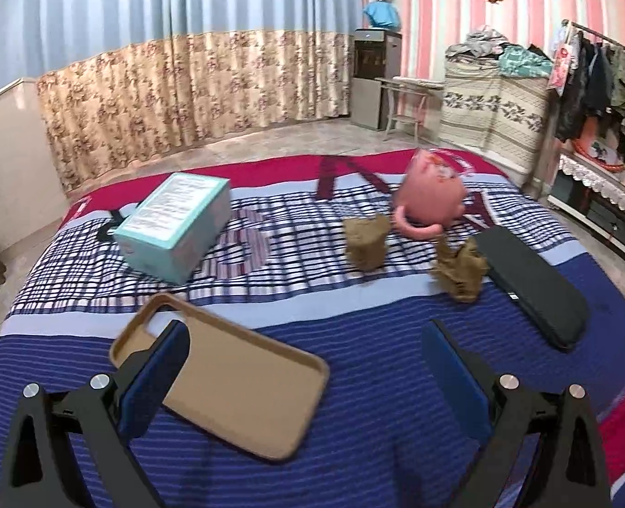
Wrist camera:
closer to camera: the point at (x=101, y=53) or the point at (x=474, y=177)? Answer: The point at (x=474, y=177)
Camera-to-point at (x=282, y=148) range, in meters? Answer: 2.05 m
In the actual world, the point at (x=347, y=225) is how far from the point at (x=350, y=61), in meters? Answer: 2.91 m
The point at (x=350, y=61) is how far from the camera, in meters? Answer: 2.41 m
